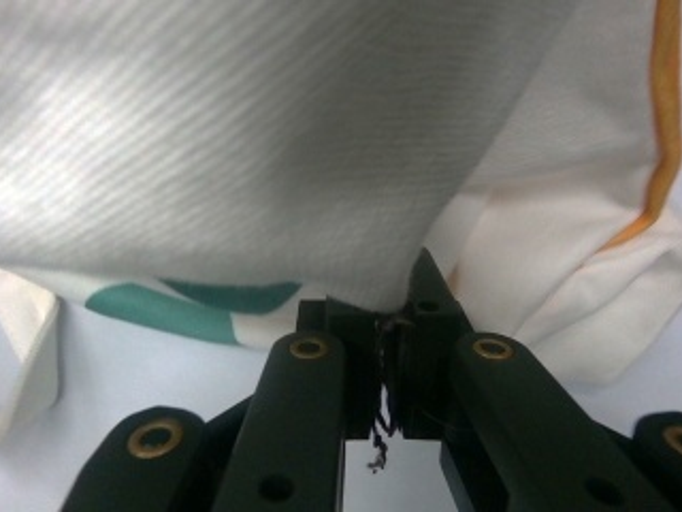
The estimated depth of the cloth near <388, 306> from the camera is 8.6 centimetres.
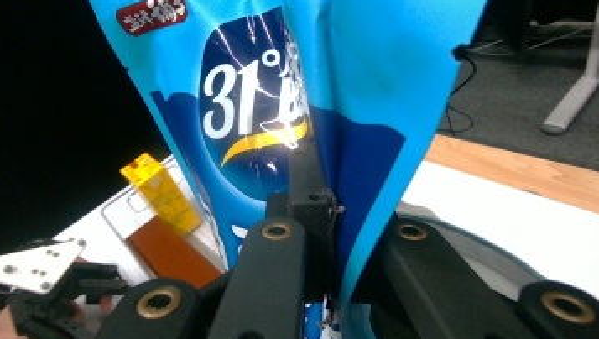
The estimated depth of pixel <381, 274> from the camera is 7.6 centimetres.
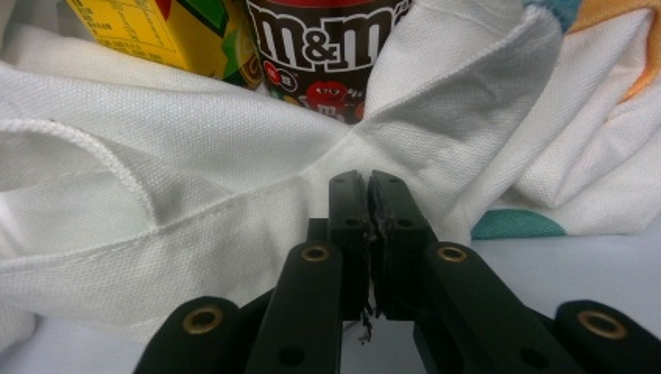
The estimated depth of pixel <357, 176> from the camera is 9.5 centimetres.
